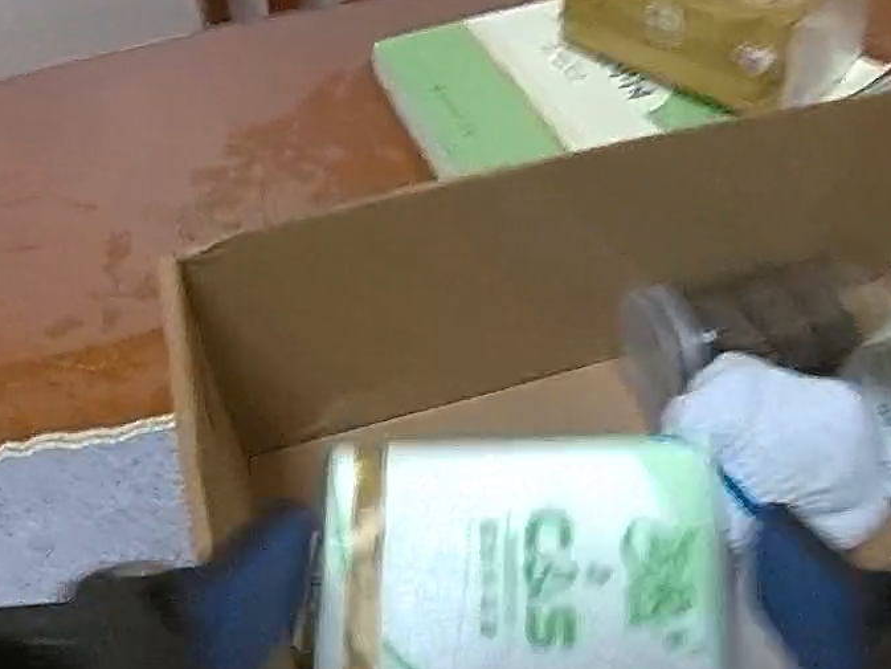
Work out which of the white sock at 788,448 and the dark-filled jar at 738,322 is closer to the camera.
the white sock

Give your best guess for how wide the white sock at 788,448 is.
4.6 cm

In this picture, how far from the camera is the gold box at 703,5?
44.0 cm

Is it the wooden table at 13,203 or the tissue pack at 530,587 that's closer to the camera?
the tissue pack

